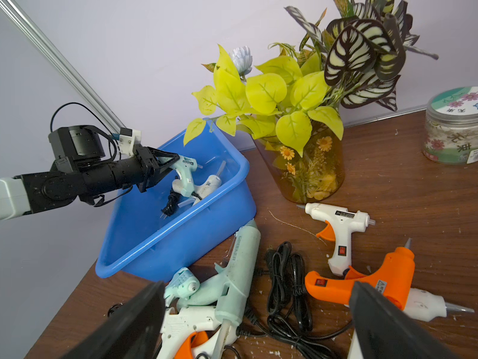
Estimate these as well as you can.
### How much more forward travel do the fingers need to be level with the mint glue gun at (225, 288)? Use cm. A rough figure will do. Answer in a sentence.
Only counting the approach direction, the mint glue gun at (225, 288) is forward of the fingertip plane by 14 centimetres.

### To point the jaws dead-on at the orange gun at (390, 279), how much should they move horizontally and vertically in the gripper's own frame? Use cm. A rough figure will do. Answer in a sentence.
The alignment correction needed for the orange gun at (390, 279) in the tool frame is 15 centimetres to the right and 10 centimetres down.

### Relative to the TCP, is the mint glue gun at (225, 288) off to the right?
no

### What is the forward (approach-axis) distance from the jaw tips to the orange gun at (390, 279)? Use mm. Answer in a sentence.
In the gripper's forward direction, the gap from the tips to the orange gun at (390, 279) measures 94 millimetres.

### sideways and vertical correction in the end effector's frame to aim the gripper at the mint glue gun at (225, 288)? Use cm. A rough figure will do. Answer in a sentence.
The sideways and vertical offset from the gripper's axis to the mint glue gun at (225, 288) is 4 centimetres to the left and 18 centimetres down.

